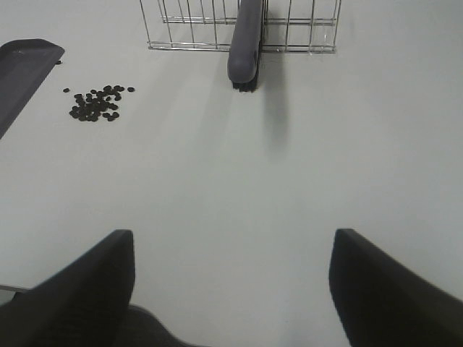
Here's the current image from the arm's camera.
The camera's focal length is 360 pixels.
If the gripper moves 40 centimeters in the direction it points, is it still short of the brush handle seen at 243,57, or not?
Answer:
No.
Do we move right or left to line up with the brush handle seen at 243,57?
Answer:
Right.
